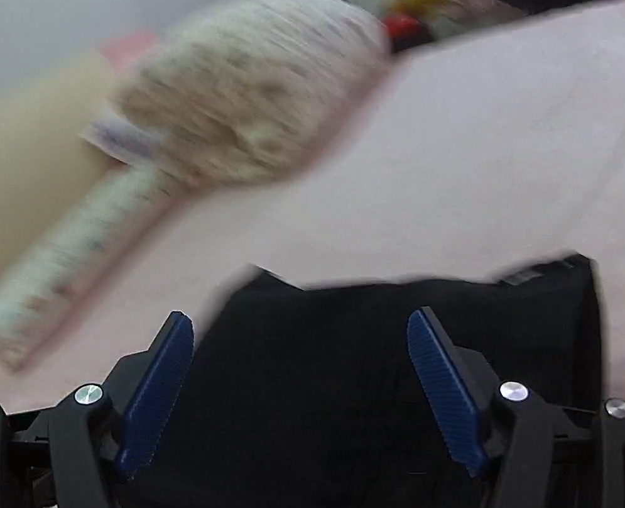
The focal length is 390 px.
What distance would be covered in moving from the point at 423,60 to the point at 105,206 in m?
0.952

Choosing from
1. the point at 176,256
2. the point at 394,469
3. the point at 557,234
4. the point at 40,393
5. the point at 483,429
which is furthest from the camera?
the point at 176,256

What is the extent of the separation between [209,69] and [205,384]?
2.039 ft

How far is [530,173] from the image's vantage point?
378 millimetres

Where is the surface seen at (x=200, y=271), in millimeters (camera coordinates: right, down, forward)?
(-173, 29, 585)

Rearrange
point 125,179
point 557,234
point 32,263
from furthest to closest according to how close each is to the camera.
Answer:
point 125,179 → point 32,263 → point 557,234

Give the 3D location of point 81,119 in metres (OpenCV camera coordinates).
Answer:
(-0.792, -0.445, 1.099)

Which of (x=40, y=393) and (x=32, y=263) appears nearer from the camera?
(x=40, y=393)

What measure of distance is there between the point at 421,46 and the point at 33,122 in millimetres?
1603

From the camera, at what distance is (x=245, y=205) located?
717 millimetres

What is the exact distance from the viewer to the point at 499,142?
45.9 centimetres

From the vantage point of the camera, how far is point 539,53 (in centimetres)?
62.3

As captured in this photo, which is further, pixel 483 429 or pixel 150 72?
pixel 150 72

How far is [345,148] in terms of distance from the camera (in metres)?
0.710

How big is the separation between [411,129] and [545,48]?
15.11 inches

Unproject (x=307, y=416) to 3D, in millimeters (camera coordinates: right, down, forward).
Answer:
(-3, 105, 234)

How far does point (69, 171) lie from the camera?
105.9 centimetres

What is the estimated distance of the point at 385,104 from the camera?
2.640ft

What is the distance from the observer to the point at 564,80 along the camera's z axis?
48.9 centimetres

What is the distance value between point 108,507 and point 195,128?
0.887 metres

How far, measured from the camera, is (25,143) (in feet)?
3.096

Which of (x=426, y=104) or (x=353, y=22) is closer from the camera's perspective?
(x=426, y=104)

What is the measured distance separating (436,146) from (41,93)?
1255 mm
